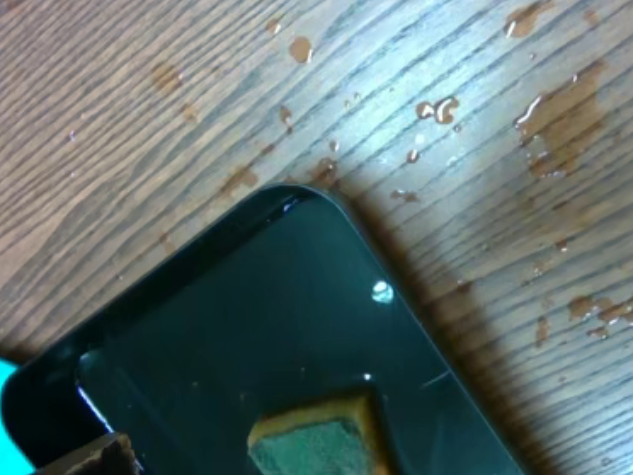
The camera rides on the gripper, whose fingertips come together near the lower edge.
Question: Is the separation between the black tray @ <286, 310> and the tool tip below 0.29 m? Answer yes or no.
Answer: yes

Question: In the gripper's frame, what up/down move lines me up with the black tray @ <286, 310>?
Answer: down 0.051 m

